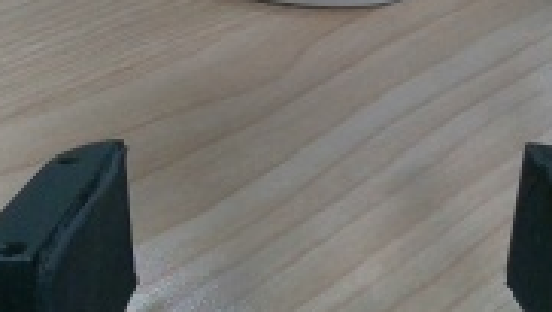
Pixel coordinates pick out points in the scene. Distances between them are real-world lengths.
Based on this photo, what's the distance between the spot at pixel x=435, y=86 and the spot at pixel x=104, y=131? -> 7.9cm
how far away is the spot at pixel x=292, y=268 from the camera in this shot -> 13.1cm
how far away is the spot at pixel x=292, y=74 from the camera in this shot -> 16.1cm
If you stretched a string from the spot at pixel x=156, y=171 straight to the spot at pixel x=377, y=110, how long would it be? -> 5.4cm
